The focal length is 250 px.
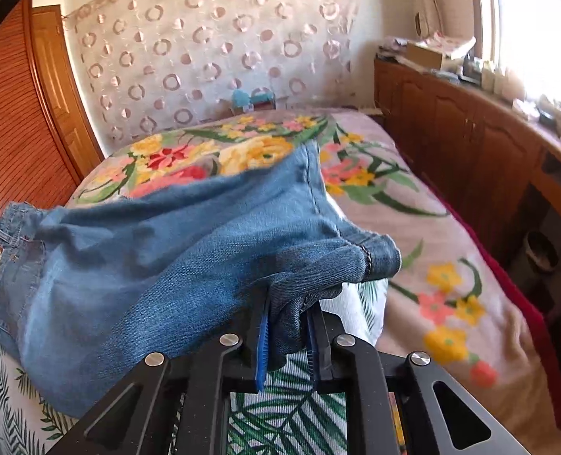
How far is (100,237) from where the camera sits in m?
0.190

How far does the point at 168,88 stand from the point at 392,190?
5.859ft

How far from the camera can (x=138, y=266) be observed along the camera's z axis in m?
0.167

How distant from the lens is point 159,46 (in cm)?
131.2

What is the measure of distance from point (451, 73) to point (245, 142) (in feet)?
3.862

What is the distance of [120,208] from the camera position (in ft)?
0.676

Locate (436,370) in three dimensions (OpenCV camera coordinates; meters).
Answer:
(0.046, 0.042, 0.054)

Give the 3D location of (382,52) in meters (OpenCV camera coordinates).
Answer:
(0.748, -1.312, 1.393)

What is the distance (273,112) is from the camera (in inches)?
46.71

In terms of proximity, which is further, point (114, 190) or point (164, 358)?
point (114, 190)

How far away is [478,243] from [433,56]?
3.829 feet

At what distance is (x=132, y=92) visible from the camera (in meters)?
1.523

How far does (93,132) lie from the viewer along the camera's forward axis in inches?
65.24

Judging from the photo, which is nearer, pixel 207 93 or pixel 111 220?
pixel 111 220

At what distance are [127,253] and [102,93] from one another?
7.254ft

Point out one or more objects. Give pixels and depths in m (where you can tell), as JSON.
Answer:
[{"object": "leaf-print sheet", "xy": [288, 425]}, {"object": "jeans", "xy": [193, 262]}, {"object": "floral blanket", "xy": [439, 262], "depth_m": 0.439}]

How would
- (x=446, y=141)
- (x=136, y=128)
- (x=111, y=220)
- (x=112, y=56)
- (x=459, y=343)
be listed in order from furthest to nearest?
(x=136, y=128) > (x=112, y=56) > (x=446, y=141) > (x=459, y=343) > (x=111, y=220)

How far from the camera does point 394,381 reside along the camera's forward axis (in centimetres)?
6.0
